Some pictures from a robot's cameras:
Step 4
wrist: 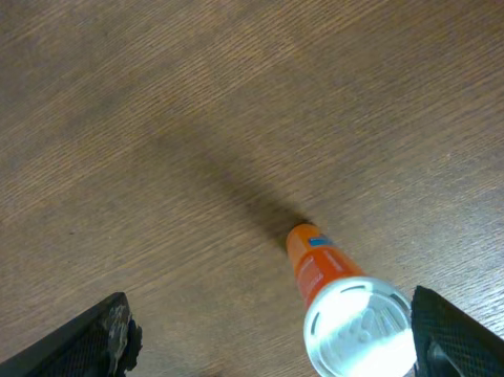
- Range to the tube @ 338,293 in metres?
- 0.099 m.
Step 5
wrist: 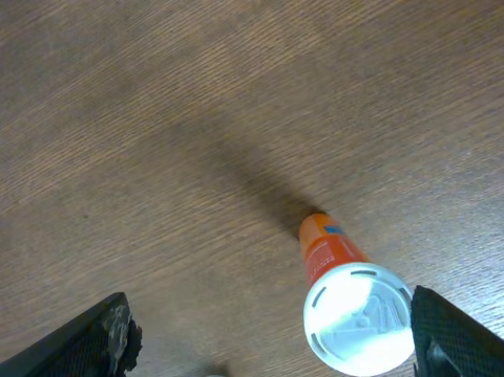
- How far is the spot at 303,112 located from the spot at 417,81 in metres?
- 0.077 m.
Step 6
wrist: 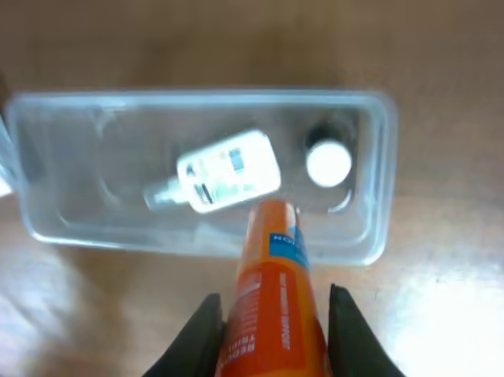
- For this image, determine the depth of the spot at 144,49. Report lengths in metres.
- 0.362 m.
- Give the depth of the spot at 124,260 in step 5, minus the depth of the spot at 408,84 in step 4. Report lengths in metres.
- 0.037 m.
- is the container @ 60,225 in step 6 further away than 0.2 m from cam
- Yep.
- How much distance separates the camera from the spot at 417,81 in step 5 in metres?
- 0.219 m.
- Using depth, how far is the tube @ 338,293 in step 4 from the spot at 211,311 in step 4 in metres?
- 0.170 m.
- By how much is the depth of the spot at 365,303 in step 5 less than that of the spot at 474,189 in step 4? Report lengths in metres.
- 0.122 m.
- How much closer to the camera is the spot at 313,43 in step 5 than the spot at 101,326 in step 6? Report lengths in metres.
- 0.220 m.
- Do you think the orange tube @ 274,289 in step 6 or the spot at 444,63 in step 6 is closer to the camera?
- The orange tube @ 274,289 in step 6.
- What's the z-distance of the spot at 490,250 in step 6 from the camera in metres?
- 0.339 m.
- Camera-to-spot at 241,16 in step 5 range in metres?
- 0.234 m.
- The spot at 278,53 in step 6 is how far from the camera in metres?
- 0.338 m.
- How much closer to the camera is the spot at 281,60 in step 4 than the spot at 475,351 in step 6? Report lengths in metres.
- 0.132 m.
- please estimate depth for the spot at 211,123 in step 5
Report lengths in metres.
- 0.242 m.
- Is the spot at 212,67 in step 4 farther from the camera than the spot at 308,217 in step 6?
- Nope.
